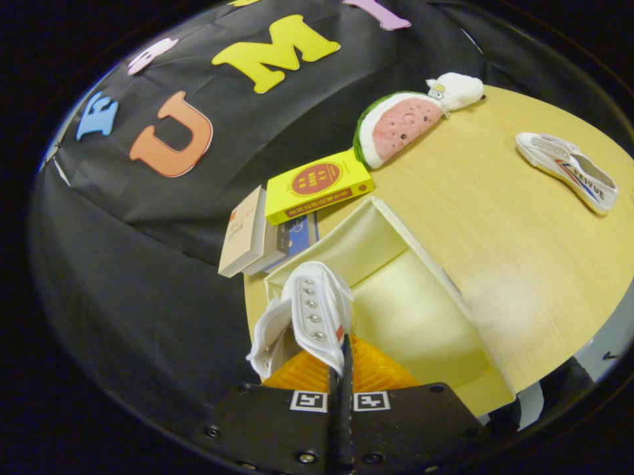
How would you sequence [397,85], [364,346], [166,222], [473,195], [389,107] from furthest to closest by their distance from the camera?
[166,222], [397,85], [389,107], [473,195], [364,346]

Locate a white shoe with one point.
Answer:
(314,316)

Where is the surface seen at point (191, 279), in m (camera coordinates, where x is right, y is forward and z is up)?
(-0.546, 0.776, -0.198)

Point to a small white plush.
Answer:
(457, 90)

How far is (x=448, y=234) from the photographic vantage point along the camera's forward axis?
12.16 inches

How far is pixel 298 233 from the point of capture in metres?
0.496

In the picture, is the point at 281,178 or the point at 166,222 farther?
the point at 166,222

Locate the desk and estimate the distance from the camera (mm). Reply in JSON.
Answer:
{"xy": [513, 264], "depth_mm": 202}

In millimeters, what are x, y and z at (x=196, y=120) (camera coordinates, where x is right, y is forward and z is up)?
(-438, 526, 455)

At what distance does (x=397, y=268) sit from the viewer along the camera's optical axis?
0.328 metres

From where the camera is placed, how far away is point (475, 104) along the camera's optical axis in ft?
1.244

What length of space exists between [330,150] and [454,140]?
0.437 metres

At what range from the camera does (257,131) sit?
61.5cm

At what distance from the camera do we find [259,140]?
0.638 meters

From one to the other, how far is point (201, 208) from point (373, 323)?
0.764 meters

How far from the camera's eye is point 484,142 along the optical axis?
1.064ft

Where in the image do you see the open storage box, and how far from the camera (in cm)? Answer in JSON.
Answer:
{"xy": [407, 297], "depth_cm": 29.4}

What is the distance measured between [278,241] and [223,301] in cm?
56.6

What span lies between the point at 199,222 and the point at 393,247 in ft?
2.575

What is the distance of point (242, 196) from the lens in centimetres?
76.3

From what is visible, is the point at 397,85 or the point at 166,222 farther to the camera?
the point at 166,222
